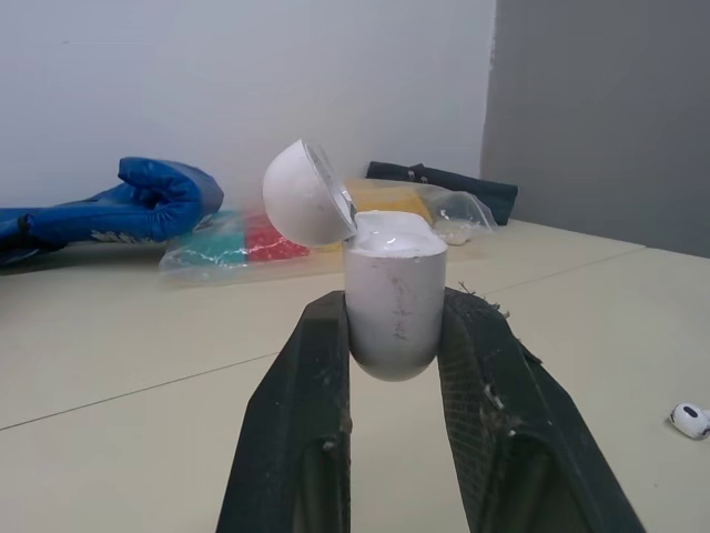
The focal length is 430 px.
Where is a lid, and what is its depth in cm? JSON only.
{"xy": [308, 205], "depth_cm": 7.8}
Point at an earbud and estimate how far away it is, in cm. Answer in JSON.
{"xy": [691, 421], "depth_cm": 20.2}
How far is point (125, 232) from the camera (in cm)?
50.0
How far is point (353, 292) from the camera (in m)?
0.083
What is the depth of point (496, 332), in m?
0.072
